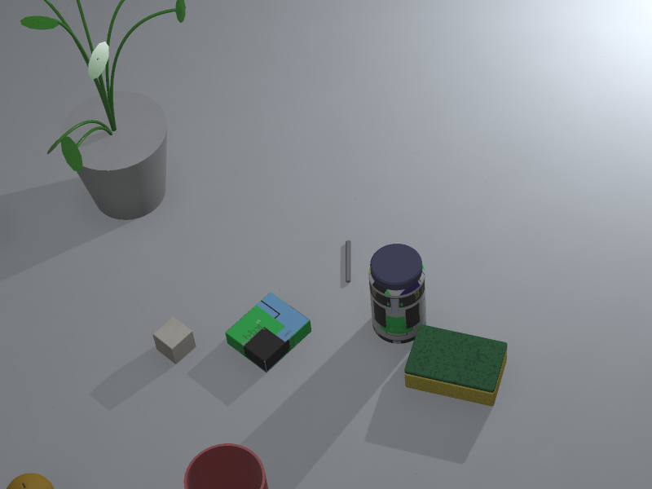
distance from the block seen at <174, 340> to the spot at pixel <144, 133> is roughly 29 cm
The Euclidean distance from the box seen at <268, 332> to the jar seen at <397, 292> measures 19 cm.
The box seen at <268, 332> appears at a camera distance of 193 cm.
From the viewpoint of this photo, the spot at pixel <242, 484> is 180 cm away.
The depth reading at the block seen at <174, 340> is 192 cm.
